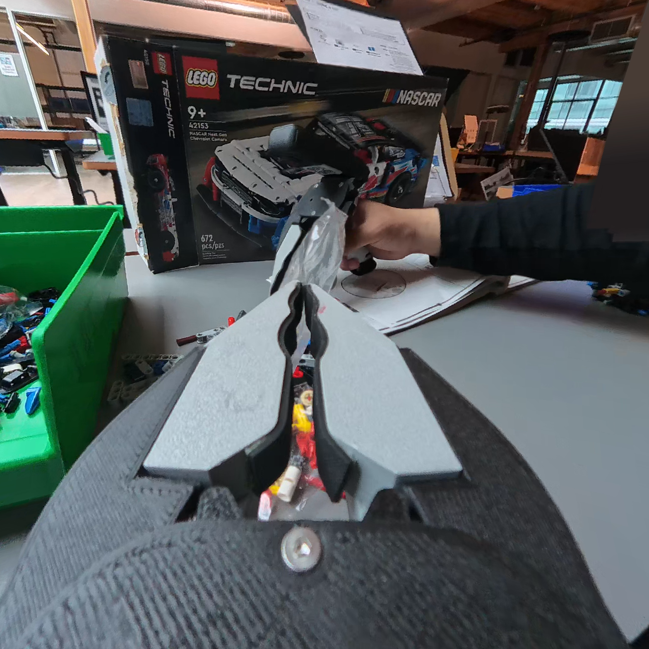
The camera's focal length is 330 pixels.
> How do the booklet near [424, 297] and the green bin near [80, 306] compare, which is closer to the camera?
Pretty sure it's the green bin.
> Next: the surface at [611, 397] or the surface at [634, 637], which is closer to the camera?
The surface at [634, 637], it seems.
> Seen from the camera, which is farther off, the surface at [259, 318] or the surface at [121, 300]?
The surface at [121, 300] is the more distant one.
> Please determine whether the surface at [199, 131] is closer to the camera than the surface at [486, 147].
Yes.
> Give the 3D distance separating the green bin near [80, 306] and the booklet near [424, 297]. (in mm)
About 354 mm, straight-line.
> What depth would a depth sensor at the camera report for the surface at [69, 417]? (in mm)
It's 158 mm away.
